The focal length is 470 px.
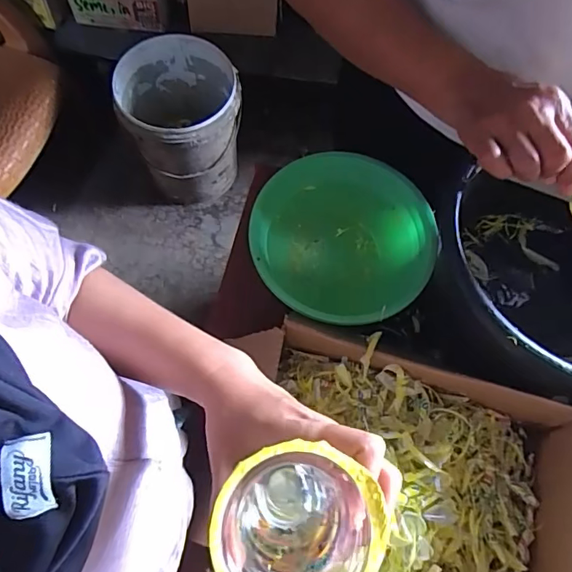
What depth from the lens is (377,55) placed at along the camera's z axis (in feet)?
1.518

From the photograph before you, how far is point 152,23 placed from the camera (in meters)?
1.262

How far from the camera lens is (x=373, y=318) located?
22.01 inches

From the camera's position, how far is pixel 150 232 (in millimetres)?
1452

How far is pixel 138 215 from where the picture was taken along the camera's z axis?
1455mm

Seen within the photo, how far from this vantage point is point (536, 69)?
0.439m

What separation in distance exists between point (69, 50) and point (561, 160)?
1.347 metres

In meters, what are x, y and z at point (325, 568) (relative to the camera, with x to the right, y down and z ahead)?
(0.019, 0.136, 0.228)

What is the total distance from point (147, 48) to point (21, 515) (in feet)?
4.242

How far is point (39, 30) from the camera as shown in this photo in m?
1.227

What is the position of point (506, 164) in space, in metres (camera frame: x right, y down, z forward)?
(0.168, -0.093, 0.361)

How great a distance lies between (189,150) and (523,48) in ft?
2.869

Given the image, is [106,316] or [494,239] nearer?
[106,316]

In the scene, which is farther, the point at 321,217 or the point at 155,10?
the point at 155,10

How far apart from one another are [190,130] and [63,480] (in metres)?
1.036

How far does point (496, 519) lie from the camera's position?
1.749ft

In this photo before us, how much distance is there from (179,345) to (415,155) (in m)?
1.231

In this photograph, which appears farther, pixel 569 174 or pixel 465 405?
pixel 465 405

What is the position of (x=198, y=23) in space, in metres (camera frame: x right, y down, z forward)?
(-0.235, -0.708, 1.275)

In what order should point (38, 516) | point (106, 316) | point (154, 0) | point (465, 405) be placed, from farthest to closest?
1. point (154, 0)
2. point (465, 405)
3. point (106, 316)
4. point (38, 516)

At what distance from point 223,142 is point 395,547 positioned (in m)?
1.069

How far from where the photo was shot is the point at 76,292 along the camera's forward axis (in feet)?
1.169

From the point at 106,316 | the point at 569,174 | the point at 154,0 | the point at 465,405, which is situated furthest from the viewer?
the point at 154,0
